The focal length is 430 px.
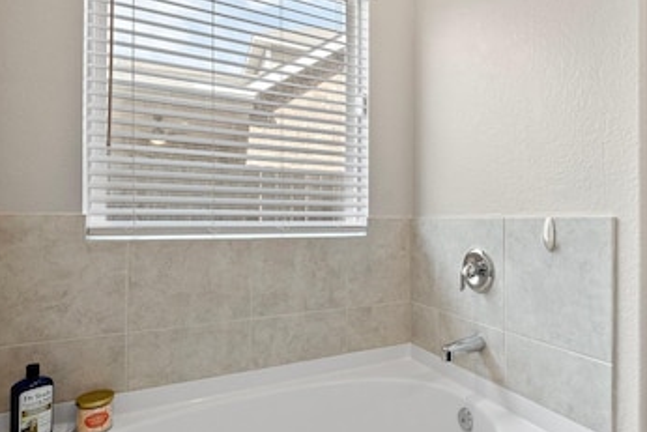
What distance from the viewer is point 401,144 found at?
1.84m

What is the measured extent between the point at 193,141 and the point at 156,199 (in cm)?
23

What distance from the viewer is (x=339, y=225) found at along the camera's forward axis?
1.76m

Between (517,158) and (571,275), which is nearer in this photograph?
(571,275)

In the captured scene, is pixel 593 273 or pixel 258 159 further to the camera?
pixel 258 159

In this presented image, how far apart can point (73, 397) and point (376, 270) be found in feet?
3.43

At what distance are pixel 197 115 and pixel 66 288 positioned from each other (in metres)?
0.66

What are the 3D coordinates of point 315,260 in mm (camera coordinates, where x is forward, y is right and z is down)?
(1700, -7, 173)

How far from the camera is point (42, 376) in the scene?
1.41m

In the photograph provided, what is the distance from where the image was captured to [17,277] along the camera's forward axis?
1417 mm

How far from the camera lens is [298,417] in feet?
5.15

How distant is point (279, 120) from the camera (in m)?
1.70

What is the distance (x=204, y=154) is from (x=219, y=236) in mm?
286

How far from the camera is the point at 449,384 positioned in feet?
4.96

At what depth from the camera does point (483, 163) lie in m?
1.42

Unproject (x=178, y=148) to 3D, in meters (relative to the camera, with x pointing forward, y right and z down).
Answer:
(1.57, -0.45, -0.23)

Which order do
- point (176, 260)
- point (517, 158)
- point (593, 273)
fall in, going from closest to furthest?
point (593, 273) → point (517, 158) → point (176, 260)

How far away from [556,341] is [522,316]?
0.42 ft

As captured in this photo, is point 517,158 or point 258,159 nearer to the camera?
point 517,158

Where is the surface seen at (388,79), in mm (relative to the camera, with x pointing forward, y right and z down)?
(1821, 297, -586)

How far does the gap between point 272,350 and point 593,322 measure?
1.10m

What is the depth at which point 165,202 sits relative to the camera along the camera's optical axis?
1584 mm

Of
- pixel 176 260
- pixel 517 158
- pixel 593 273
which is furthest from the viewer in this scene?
pixel 176 260
